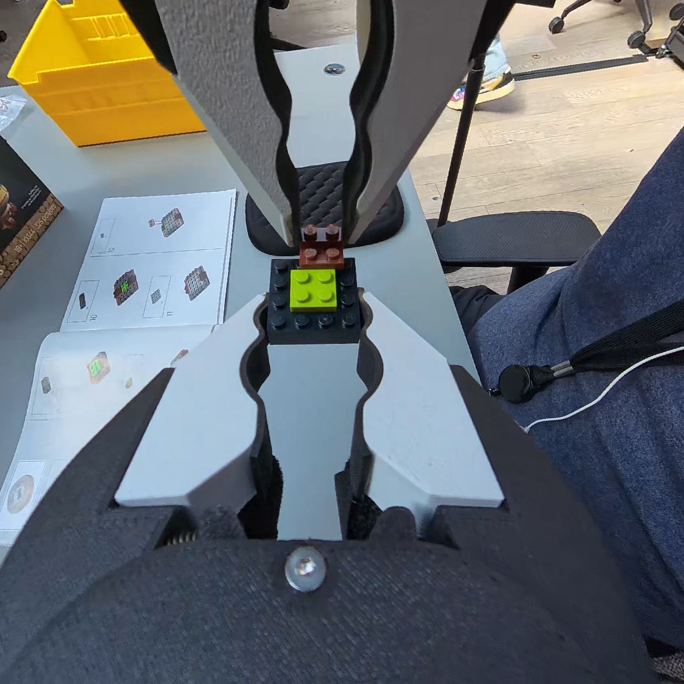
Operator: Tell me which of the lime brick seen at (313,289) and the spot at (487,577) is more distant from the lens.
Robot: The lime brick seen at (313,289)
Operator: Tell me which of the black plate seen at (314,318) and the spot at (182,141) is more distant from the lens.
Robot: The spot at (182,141)
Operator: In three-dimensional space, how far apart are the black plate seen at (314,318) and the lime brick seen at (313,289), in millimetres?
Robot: About 10mm
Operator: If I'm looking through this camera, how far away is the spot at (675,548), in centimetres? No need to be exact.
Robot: About 23cm
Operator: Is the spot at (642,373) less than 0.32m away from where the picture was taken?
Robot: Yes
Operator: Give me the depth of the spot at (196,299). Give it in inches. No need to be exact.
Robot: About 14in
